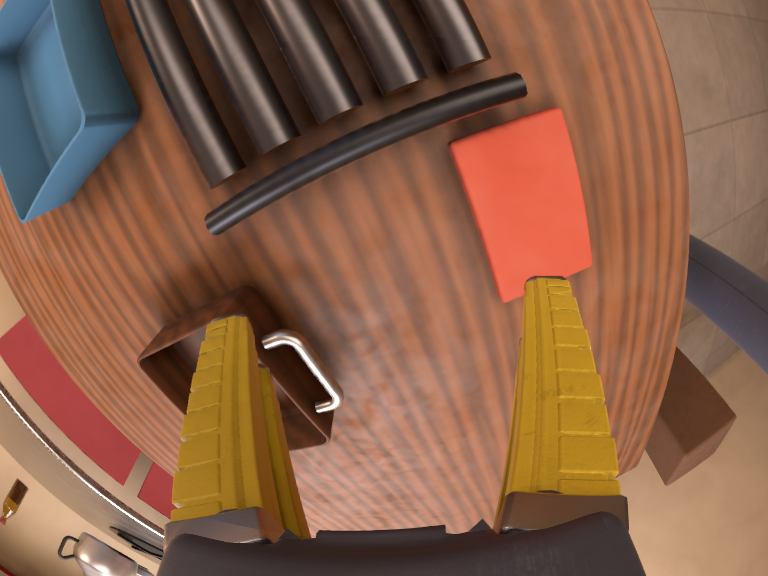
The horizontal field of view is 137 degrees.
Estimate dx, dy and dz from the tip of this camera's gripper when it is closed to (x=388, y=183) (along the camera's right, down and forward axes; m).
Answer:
(0.001, -0.088, 0.051)

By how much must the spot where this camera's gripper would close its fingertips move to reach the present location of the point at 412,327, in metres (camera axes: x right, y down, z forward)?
(0.020, 0.009, 0.103)

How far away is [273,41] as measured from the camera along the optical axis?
150 millimetres

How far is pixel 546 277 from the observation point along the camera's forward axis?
12.6 cm

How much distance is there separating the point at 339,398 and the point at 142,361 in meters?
0.170

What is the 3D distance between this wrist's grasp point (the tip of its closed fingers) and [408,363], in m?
0.129

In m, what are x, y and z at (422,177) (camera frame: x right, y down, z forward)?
(0.024, -0.070, 0.194)

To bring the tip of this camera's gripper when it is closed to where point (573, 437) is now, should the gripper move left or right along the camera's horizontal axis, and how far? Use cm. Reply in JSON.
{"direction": "right", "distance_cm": 3.9}

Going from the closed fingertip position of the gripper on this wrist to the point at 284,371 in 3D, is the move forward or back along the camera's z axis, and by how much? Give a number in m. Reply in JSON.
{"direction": "forward", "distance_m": 0.076}

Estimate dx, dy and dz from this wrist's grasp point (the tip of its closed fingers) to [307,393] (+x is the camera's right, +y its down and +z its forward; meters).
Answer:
(-0.062, 0.061, 0.093)

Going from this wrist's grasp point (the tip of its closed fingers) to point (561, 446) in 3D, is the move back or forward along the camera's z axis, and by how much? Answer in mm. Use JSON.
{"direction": "back", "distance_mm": 89}

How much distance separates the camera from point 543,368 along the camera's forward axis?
0.261 ft

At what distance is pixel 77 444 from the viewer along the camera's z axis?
0.470 meters

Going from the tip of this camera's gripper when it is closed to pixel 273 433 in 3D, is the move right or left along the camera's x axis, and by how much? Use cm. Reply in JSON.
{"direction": "left", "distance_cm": 4.4}

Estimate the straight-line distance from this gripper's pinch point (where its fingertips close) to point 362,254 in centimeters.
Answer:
8.8

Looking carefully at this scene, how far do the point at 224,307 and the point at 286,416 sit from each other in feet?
0.486

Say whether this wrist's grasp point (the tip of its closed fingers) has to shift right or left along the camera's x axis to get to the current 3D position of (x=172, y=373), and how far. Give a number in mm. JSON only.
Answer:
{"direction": "left", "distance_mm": 192}

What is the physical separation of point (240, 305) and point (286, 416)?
0.145 meters

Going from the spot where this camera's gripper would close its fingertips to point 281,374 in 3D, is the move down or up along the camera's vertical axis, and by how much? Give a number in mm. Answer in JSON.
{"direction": "down", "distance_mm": 40}

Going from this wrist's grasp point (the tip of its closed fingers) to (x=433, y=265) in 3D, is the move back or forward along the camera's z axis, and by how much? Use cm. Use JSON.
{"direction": "forward", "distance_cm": 7.8}
